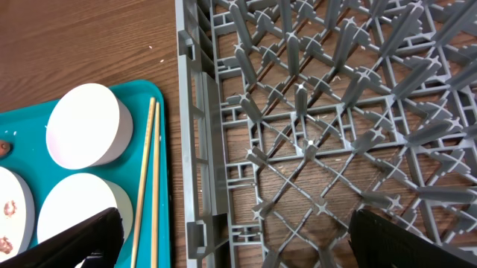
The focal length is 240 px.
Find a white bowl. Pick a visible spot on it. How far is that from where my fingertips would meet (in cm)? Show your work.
Where the fingertips would meet: pixel (235, 221), depth ≈ 9.5 cm
White bowl: pixel (90, 122), depth ≈ 35.3 cm
Ahead = object depth − fingertip depth = 35.3 − 9.5 = 25.8 cm
Right of the fingertips ≈ -21.4 cm
Down from the fingertips ≈ -5.0 cm
Straight-line distance = √(ahead² + right² + down²) = √(25.8² + (-21.4)² + (-5.0)²) = 33.9 cm
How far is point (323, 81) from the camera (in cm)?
29.0
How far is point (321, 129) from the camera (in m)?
0.283
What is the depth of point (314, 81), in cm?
28.4
